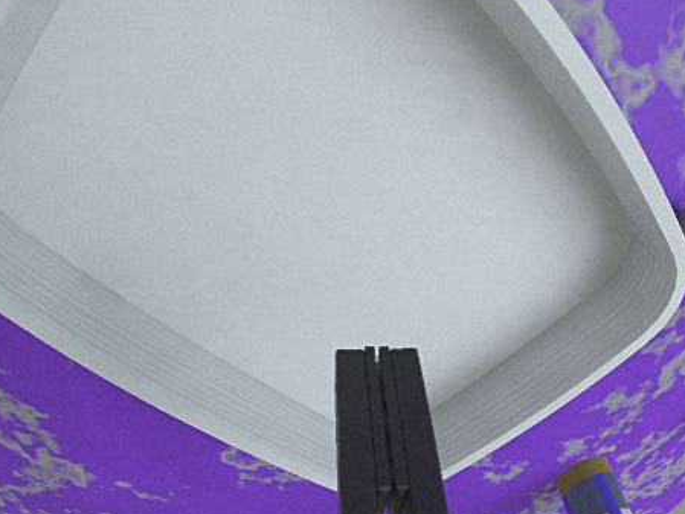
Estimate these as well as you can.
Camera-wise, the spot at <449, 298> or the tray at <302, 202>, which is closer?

the tray at <302, 202>

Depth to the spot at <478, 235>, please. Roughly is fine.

0.19 m

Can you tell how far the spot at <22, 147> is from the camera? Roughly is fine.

0.15 m

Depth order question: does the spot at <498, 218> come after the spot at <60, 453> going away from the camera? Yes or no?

no

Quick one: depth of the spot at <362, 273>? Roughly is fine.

0.19 m

